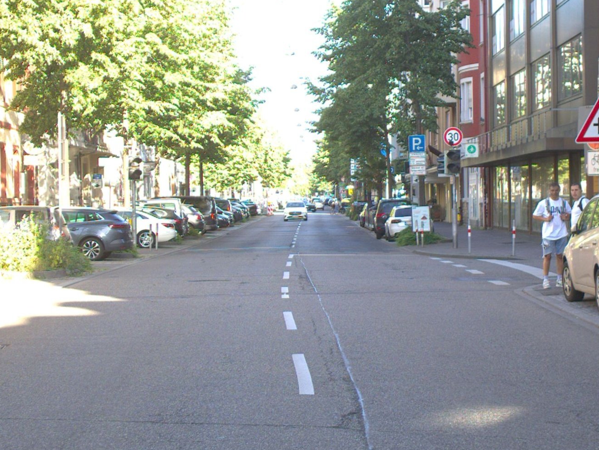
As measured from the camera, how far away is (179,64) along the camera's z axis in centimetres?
5990

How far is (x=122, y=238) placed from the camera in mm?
42321

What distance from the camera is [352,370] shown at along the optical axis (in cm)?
1387

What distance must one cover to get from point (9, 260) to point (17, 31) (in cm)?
482

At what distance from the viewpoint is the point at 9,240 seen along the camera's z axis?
31.8 meters

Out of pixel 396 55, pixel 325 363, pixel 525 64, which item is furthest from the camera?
pixel 525 64

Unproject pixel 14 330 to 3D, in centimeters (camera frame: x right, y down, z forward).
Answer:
(-335, 123, 1847)

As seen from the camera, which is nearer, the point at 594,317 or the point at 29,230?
the point at 594,317

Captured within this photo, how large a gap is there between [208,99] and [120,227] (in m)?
19.0

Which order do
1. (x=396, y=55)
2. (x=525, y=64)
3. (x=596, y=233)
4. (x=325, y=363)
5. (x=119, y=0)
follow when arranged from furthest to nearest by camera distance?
(x=525, y=64) → (x=396, y=55) → (x=119, y=0) → (x=596, y=233) → (x=325, y=363)

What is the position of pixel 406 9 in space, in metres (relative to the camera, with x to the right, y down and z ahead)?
(3.90, -7.82, 57.48)

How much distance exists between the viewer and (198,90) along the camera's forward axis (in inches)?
2397

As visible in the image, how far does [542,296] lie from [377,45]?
33.7m

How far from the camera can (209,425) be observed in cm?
1068

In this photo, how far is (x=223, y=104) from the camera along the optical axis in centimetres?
7231

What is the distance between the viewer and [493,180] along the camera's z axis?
7561 centimetres

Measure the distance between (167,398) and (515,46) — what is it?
5693 centimetres

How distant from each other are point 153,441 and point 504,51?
61.1 meters

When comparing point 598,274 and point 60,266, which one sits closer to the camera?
point 598,274

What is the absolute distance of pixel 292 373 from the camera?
1367 centimetres

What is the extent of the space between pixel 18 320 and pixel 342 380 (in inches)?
310

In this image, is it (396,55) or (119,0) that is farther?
(396,55)

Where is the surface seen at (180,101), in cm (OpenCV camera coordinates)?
(-439, -448, 5765)
